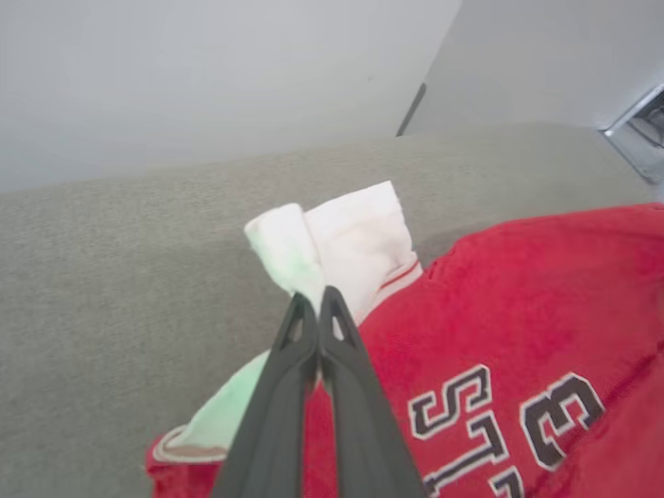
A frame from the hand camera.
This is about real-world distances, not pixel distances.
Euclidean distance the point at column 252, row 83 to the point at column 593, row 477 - 48.2 cm
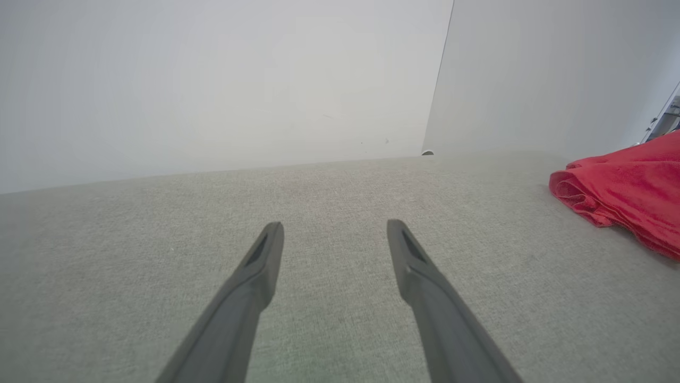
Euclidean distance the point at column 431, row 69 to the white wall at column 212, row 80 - 41.7 cm
